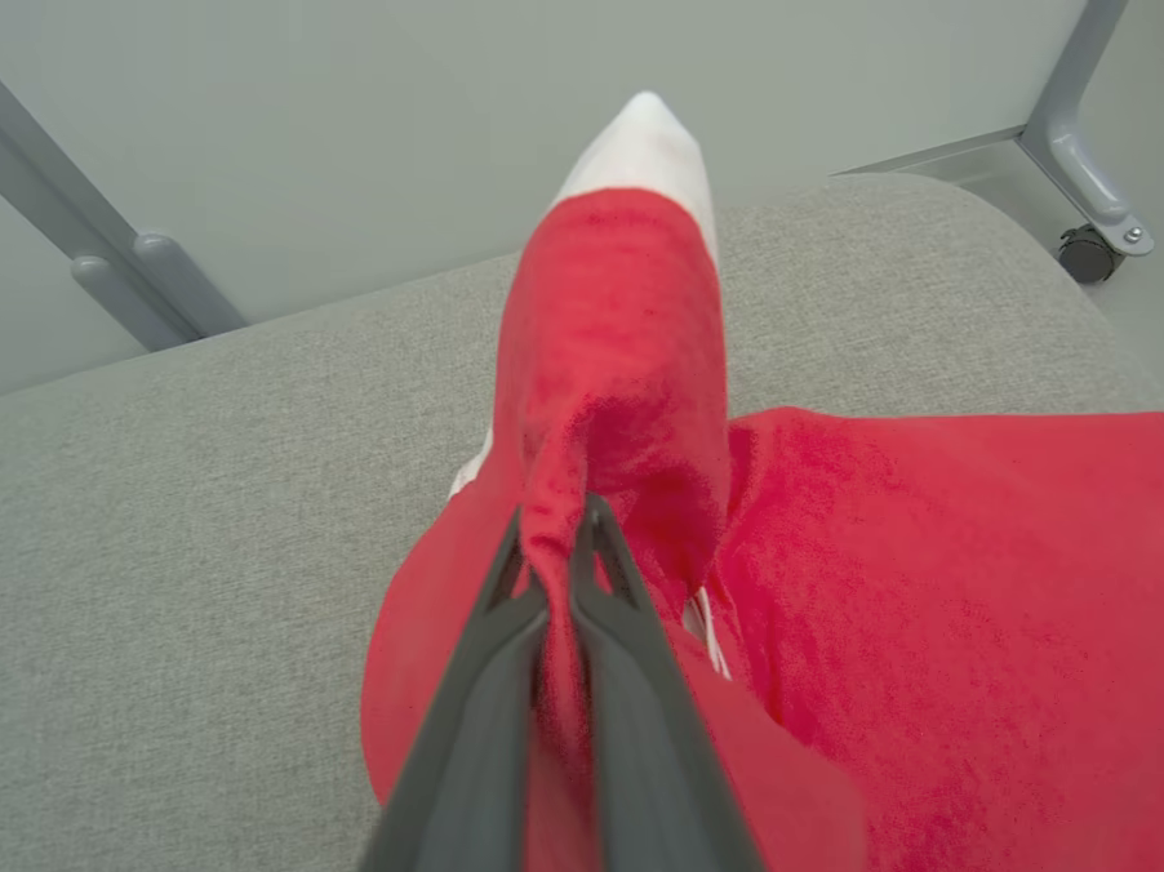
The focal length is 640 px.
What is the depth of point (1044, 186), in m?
0.707
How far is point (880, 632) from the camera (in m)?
0.184
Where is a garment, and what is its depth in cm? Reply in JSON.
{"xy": [938, 581], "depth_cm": 19.2}
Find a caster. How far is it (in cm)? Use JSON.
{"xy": [1085, 253], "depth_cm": 66.8}
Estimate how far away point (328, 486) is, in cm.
27.1
